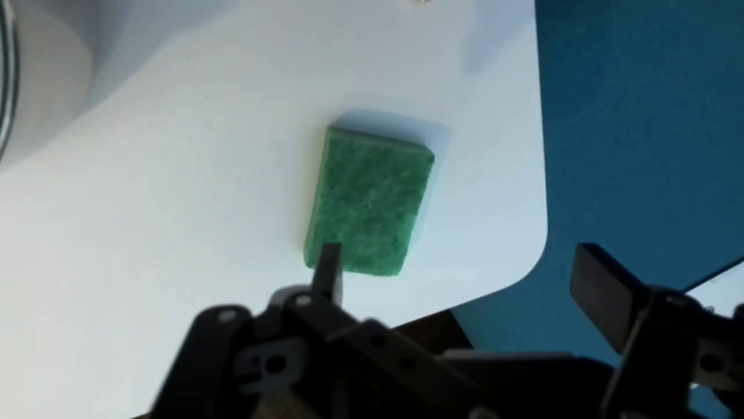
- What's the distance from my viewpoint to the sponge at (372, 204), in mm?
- about 247 millimetres
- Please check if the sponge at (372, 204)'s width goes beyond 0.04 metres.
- yes
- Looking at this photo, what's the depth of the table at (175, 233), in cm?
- about 25.1 centimetres
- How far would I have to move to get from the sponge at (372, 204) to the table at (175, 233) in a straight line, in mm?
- about 117 millimetres
